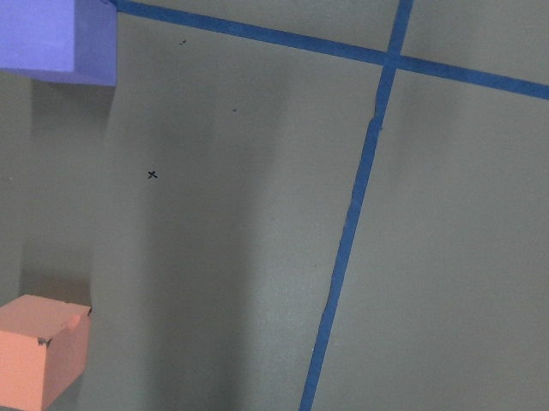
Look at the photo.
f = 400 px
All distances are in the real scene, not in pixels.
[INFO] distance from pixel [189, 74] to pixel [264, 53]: 6 centimetres
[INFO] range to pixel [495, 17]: 29 centimetres
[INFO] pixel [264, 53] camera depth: 30 centimetres
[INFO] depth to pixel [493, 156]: 30 centimetres
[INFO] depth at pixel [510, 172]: 30 centimetres
